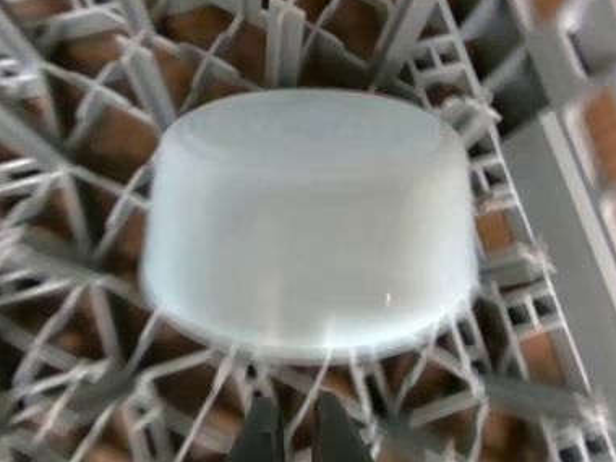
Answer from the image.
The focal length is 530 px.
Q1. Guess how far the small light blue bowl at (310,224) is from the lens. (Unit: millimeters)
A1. 139 millimeters

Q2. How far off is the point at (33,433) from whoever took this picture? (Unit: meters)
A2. 0.219 meters

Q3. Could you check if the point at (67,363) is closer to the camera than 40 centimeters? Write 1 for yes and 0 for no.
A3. 1

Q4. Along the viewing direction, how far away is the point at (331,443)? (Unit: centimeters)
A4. 7.7 centimeters

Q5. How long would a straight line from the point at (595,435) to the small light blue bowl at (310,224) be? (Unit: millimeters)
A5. 191 millimeters

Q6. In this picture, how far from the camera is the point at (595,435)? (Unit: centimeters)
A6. 23.9 centimeters

